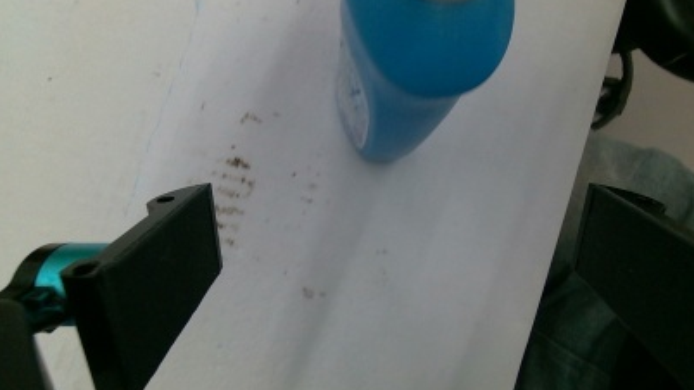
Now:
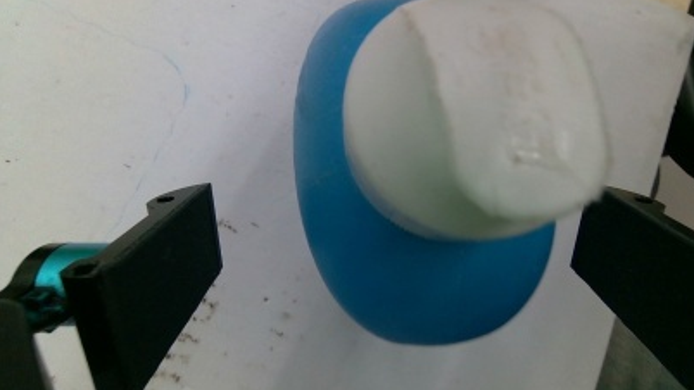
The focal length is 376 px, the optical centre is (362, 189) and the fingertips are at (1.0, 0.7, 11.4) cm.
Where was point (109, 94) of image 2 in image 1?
[127, 9]
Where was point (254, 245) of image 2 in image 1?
[278, 132]
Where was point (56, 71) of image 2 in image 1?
out of view
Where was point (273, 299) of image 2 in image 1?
[300, 174]
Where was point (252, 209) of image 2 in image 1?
[273, 102]
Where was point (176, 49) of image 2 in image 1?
out of view
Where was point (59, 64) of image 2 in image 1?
out of view
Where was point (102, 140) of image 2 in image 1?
[129, 53]
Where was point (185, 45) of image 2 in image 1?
out of view
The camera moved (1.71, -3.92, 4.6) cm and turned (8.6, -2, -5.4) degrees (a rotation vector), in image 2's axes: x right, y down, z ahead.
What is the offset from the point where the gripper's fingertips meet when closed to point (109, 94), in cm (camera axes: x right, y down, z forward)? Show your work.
Match in image 1: (127, 9)
Lens distortion: small
With the camera's turn undone = (127, 9) rotated by (-8.6, 2, 5.4) degrees = (172, 58)
Disparity in x = 172 - 109 = 63 px
Pixels from centre = 172 - 362 = -190 px
Depth = (focal length · move right - pixels from centre · move ahead) / disparity = (376 · 1.71 - (-190) · 4.6) / 63 = (642.96 - (-874)) / 63 = 1516.96 / 63 = 24.1 cm
Right of the camera ≈ -16.4 cm
Down from the camera ≈ -6.2 cm
Offset = (right, down, depth) - fingertips = (-16.4, -6.2, 24.1) - (1.0, 0.7, 11.4) = (-17.4, -6.9, 12.7) cm
If I closed now, would that point be between the fingertips? no
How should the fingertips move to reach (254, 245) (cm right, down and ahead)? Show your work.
Match in image 1: (278, 132)
Lens distortion: small
With the camera's turn undone = (278, 132) rotated by (-8.6, 2, 5.4) degrees = (296, 182)
Disparity in y = 182 - 245 = -63 px
Pixels from centre = 182 - 189 = -7 px
Depth = (focal length · move down - pixels from centre · move ahead) / disparity = (376 · (-3.92) - (-7) · 4.6) / (-63) = (-1473.92 - (-32.2)) / (-63) = -1441.72 / (-63) = 22.9 cm
Right of the camera = (x - centre x) · depth / focal length = (254 - 362) · 22.9 / 376 = -6.6 cm
Down from the camera = (y - centre y) · depth / focal length = (245 - 189) · 22.9 / 376 = 3.4 cm
Offset = (right, down, depth) - fingertips = (-6.6, 3.4, 22.9) - (1.0, 0.7, 11.4) = (-7.6, 2.7, 11.5) cm
If I closed now, would that point be between the fingertips? no
